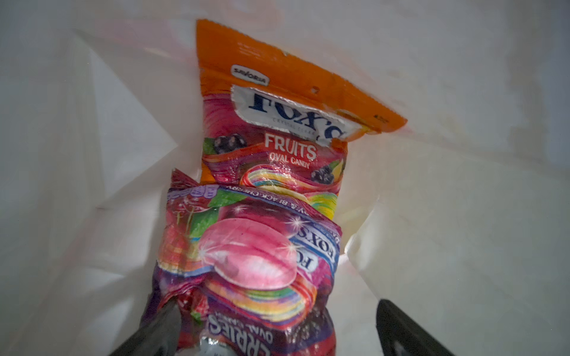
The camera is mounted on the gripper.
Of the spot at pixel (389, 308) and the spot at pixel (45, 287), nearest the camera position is the spot at pixel (389, 308).
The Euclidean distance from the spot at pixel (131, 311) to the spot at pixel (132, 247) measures 0.042 m.
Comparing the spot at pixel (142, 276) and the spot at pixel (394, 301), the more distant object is the spot at pixel (394, 301).
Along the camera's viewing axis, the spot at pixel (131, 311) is 0.130 m out.
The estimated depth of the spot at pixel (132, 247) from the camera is 0.150 m.
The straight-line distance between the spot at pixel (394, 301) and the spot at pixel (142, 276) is 0.228 m.
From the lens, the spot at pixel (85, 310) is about 0.123 m away.
